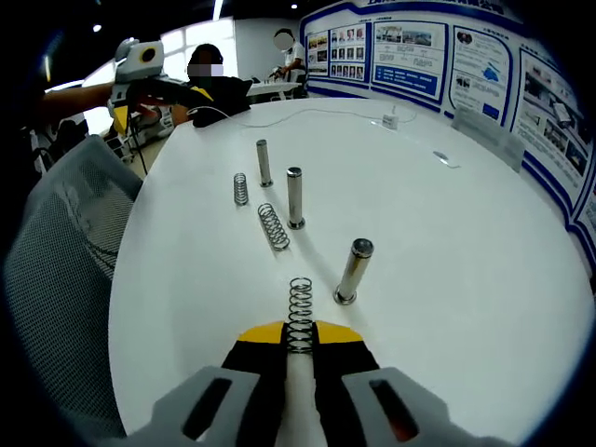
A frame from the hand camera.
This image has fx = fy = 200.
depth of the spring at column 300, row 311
12.9 cm
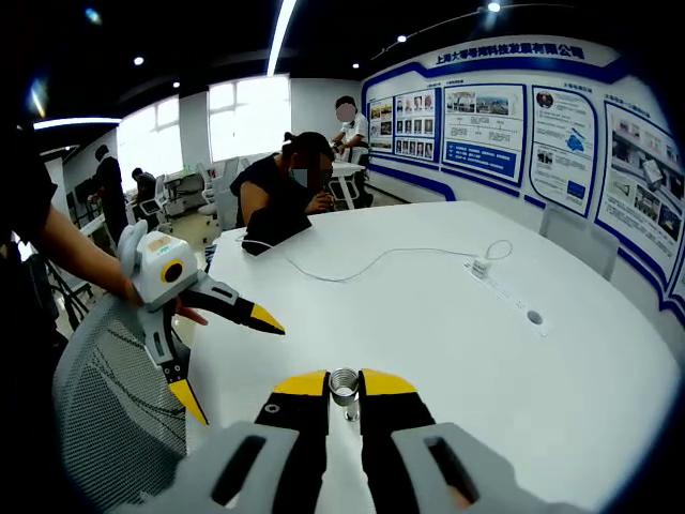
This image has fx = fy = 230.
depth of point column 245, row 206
73.5 cm
